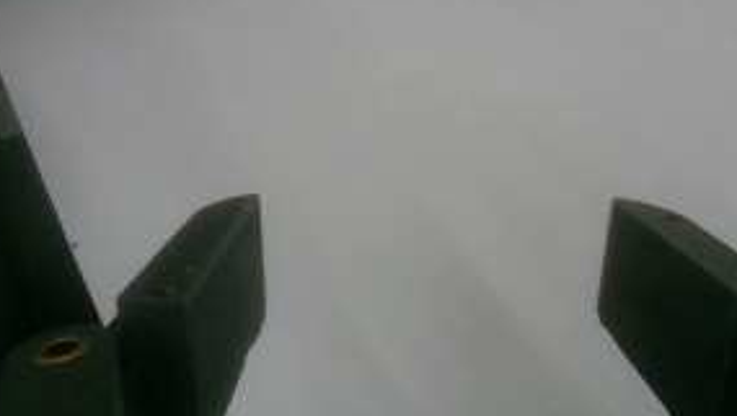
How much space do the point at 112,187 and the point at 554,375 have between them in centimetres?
19.6

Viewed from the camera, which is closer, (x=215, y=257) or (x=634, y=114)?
(x=215, y=257)

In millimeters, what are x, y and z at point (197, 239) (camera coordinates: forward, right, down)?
(85, -26, 5)

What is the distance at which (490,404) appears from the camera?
7.51 inches

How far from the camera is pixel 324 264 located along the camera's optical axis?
0.724 feet

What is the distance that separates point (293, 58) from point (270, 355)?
14.7 centimetres

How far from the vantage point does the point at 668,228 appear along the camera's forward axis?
8.6 cm

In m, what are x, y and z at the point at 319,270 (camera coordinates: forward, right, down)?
(0.220, -0.019, 0.024)

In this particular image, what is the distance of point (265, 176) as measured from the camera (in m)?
0.24

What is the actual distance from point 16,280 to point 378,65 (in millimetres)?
229

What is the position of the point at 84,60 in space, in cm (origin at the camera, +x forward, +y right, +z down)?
(28.7, -14.5, -7.5)

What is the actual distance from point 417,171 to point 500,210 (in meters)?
0.04

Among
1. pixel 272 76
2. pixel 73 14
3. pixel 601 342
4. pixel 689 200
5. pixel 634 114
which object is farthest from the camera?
pixel 73 14

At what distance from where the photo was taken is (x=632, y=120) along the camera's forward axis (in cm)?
24.5

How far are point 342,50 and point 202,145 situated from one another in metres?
0.08

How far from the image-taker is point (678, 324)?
0.08 m

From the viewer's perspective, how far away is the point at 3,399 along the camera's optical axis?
60 millimetres

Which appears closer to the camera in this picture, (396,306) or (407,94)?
(396,306)

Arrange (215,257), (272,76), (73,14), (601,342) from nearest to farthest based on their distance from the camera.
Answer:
(215,257) < (601,342) < (272,76) < (73,14)

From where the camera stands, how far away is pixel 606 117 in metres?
0.25

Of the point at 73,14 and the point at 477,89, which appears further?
the point at 73,14

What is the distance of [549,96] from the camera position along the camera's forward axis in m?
0.26

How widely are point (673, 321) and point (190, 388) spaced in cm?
6.8
